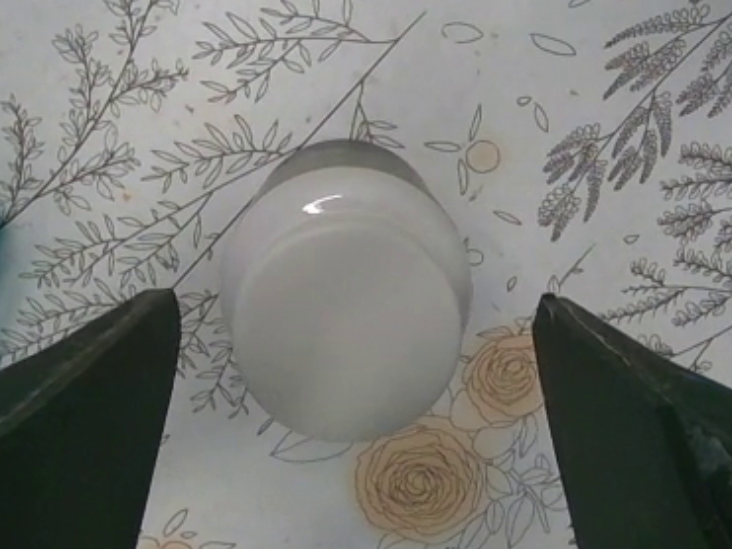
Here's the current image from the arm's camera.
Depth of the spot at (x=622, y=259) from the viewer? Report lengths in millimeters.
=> 219 millimeters
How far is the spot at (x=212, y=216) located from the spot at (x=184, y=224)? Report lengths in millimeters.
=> 8 millimeters
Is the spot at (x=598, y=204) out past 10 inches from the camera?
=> Nope
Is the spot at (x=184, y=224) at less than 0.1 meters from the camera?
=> Nope
